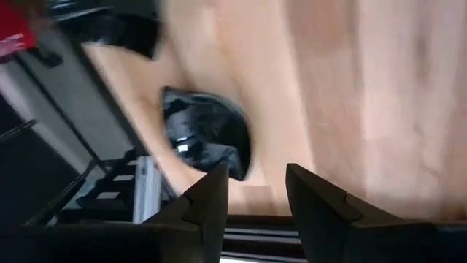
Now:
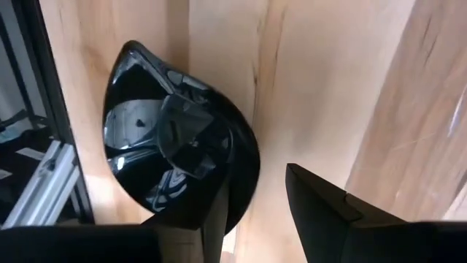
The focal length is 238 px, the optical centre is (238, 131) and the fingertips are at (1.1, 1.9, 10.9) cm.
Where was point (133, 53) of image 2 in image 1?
[167, 93]
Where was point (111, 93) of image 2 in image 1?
[165, 115]
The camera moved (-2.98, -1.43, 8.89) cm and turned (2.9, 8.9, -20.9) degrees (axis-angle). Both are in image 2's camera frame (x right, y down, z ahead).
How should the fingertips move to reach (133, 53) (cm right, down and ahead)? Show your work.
In image 1: (167, 93)
Lens distortion: small
Corrected for the turn = (167, 93) rotated by (-2.9, -8.9, 20.9) degrees = (144, 73)
Disparity in y = 73 - 53 = 20 px
Pixels from centre = 73 - 131 = -58 px
Depth = (focal length · move down - pixels from centre · move ahead) / disparity = (238 · (-1.43) - (-58) · 8.89) / 20 = (-340.34 - (-515.62)) / 20 = 175.28 / 20 = 8.8 cm
Right of the camera = (x - centre x) · depth / focal length = (133 - 238) · 8.8 / 238 = -3.9 cm
Down from the camera = (y - centre y) · depth / focal length = (53 - 131) · 8.8 / 238 = -2.9 cm
From the fingertips = (right, down, depth) - fingertips = (-3.9, -2.9, 8.8) - (1.1, 1.9, 10.9) = (-5.0, -4.8, -2.1) cm
Between the fingers? no
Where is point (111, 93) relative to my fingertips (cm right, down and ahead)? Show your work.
In image 1: (165, 115)
Lens distortion: small
Corrected for the turn = (165, 115) rotated by (-2.9, -8.9, 20.9) degrees = (133, 93)
Disparity in x = 133 - 111 = 22 px
Pixels from centre = 133 - 238 = -105 px
Depth = (focal length · move right - pixels from centre · move ahead) / disparity = (238 · (-2.98) - (-105) · 8.89) / 22 = (-709.24 - (-933.45)) / 22 = 224.21 / 22 = 10.2 cm
Right of the camera = (x - centre x) · depth / focal length = (111 - 238) · 10.2 / 238 = -5.4 cm
Down from the camera = (y - centre y) · depth / focal length = (93 - 131) · 10.2 / 238 = -1.6 cm
From the fingertips = (right, down, depth) - fingertips = (-5.4, -1.6, 10.2) - (1.1, 1.9, 10.9) = (-6.5, -3.5, -0.7) cm
Between the fingers? no
